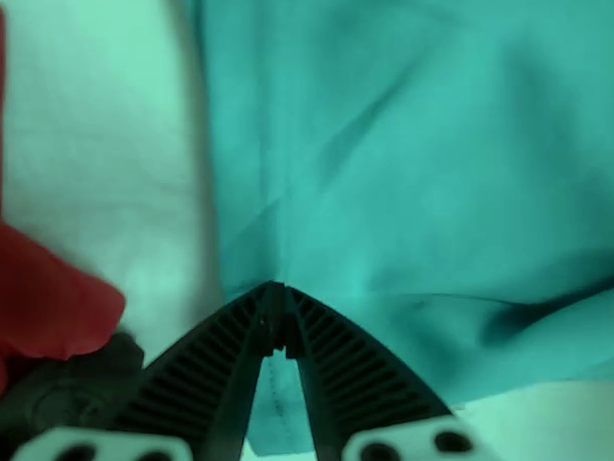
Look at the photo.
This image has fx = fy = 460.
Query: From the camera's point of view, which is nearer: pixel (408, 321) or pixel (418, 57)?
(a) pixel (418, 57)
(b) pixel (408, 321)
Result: a
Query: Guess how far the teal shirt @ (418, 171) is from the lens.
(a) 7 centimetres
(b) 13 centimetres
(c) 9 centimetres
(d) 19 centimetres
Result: b
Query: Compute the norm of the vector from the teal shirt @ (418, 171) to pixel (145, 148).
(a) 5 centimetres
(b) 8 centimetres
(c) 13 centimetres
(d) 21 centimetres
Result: b
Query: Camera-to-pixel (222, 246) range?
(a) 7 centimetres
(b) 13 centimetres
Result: b
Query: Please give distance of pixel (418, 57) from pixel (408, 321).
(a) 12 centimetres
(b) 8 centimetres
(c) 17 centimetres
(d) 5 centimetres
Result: b
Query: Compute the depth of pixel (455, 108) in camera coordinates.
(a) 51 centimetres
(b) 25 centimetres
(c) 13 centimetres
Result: c
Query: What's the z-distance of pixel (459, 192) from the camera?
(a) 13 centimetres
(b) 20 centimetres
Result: a
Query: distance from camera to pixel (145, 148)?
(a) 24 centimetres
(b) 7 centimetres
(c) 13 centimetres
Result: c
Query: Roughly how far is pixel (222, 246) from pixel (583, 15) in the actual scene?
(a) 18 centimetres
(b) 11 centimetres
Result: b
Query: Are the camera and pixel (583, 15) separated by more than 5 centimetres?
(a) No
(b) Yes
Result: b
